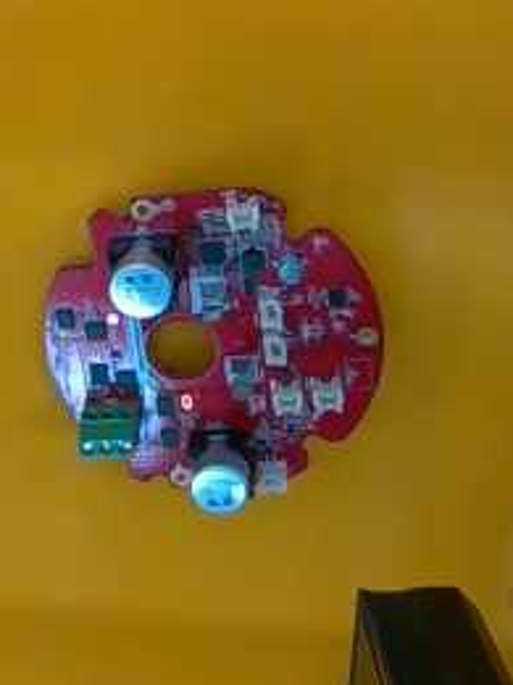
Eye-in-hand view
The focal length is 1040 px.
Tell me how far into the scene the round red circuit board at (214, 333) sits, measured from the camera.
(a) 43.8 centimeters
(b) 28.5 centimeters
(b)
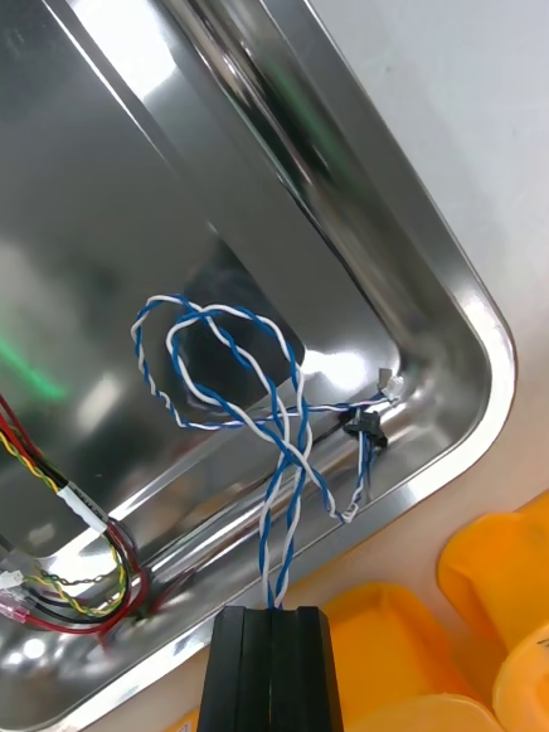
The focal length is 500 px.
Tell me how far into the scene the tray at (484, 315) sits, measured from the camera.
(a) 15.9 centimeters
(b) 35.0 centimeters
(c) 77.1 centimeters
(a)
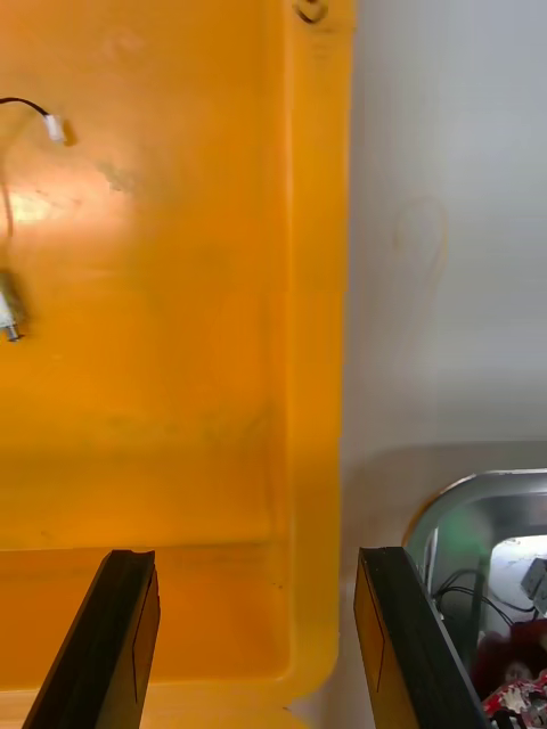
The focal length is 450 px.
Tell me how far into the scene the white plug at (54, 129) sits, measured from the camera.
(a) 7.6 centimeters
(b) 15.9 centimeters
(b)
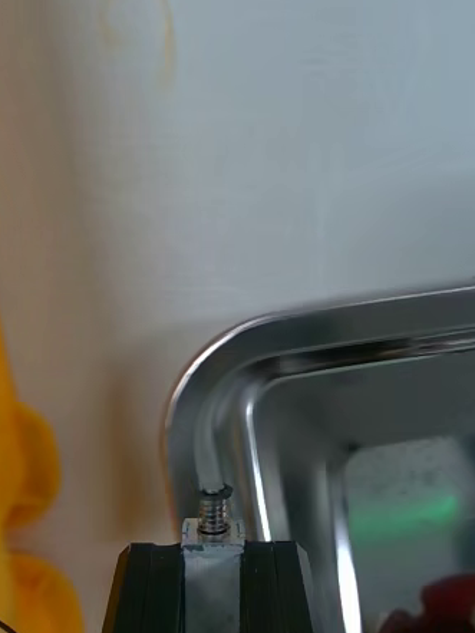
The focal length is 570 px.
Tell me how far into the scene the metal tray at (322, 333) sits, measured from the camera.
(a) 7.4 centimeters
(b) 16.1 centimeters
(b)
